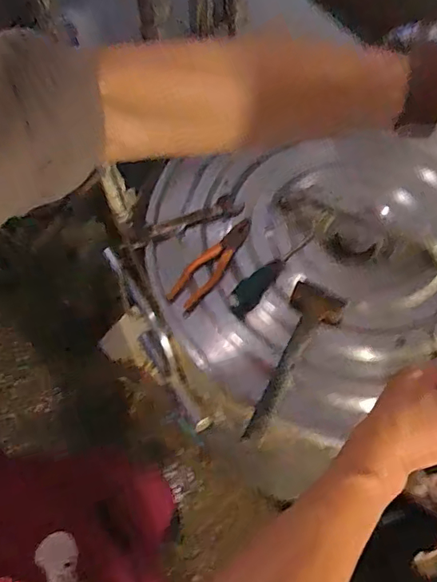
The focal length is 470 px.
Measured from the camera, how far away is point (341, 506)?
1.222 ft

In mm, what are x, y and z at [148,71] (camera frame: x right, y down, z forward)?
(-40, -125, 261)

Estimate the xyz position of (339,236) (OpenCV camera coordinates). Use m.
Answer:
(0.205, -0.093, 0.798)

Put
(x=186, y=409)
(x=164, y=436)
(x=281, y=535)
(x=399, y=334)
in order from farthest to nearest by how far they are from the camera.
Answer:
1. (x=164, y=436)
2. (x=186, y=409)
3. (x=399, y=334)
4. (x=281, y=535)

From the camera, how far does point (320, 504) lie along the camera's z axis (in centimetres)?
37.6

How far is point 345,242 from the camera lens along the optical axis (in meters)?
0.796

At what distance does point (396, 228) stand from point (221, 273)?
0.300m

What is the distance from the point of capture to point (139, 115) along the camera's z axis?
0.290m

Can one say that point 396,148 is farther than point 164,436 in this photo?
No

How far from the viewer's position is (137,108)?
28.5 cm

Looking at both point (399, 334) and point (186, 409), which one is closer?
point (399, 334)

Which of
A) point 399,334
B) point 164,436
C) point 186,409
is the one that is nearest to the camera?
point 399,334

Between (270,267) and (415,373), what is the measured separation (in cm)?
33.1

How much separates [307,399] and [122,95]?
0.520 metres

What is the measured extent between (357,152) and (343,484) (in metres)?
0.605

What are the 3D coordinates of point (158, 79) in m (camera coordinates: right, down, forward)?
(-0.035, -0.123, 0.265)

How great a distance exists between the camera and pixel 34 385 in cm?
157.0

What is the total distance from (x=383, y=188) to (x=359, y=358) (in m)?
0.334

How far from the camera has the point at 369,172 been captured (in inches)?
32.85

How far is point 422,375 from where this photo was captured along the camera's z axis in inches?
17.15

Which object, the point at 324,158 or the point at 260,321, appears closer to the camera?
the point at 260,321

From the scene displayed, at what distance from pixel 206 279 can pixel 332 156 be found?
0.320m

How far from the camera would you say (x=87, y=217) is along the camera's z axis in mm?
1057
